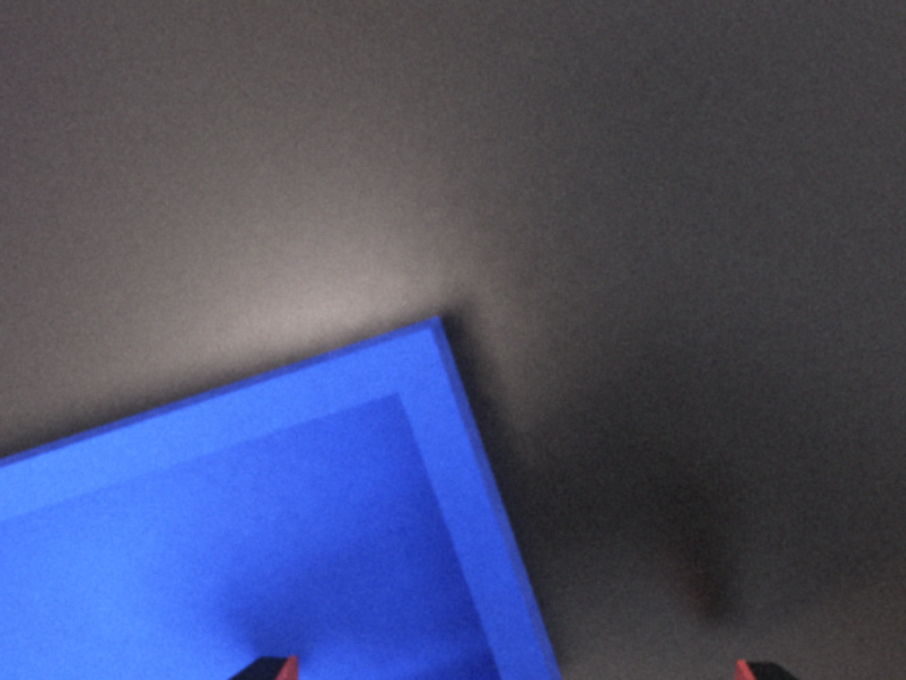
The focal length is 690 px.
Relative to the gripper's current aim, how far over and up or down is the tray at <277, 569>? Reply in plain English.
Correction is 1.4 inches left and 0.6 inches up.
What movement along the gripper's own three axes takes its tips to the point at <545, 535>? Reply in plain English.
About 0.2 inches right, 0.7 inches up and 0.2 inches forward.
